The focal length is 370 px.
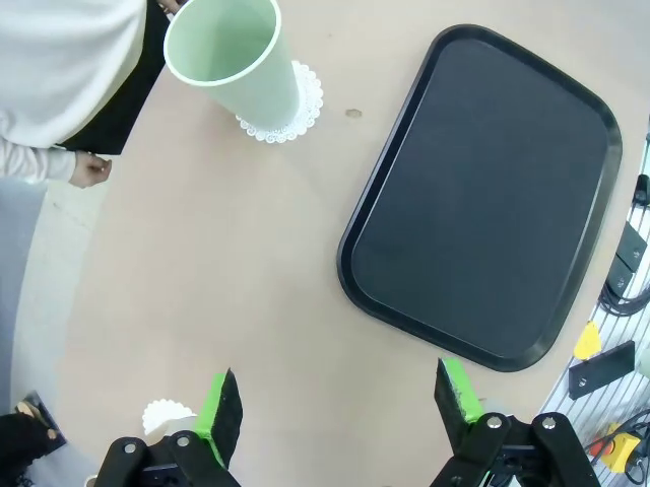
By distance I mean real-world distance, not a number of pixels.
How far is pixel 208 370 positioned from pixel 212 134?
10.39 inches

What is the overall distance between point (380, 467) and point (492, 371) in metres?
0.172

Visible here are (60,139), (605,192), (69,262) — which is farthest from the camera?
(69,262)

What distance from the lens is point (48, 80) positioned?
1.213ft

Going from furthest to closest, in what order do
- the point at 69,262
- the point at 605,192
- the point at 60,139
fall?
the point at 69,262
the point at 60,139
the point at 605,192

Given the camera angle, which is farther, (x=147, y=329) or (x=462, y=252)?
(x=147, y=329)

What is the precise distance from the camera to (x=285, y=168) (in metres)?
0.371

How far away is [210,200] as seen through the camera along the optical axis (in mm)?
379

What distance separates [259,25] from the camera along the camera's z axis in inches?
10.09

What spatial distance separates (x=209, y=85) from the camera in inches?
8.43

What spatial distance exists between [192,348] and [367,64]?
36.8cm

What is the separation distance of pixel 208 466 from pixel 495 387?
0.374 meters

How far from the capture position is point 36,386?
4.670 ft

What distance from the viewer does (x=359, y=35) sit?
1.174 ft

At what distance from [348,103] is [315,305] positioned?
0.213 metres

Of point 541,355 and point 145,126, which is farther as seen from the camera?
point 145,126

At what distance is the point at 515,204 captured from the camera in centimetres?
35.0

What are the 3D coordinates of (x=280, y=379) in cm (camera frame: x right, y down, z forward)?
(-4.6, 14.4, 38.2)

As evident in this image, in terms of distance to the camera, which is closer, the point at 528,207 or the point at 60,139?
the point at 528,207

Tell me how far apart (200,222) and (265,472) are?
1.016 ft

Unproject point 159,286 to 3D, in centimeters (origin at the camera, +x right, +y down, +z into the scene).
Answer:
(-18.5, 4.4, 38.9)

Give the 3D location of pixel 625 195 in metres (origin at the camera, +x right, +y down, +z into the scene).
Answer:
(0.370, -0.064, 0.338)

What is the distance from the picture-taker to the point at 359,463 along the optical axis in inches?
14.96
